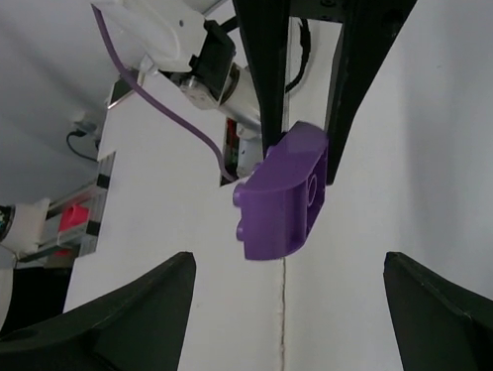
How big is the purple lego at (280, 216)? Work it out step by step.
Actual size ≈ 4.7 cm
Endpoints: (280, 141), (280, 257)
Apparent size = 257 - 141 = 116 px
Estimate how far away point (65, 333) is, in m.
0.075
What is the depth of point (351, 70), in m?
0.145
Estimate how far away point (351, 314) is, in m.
0.388
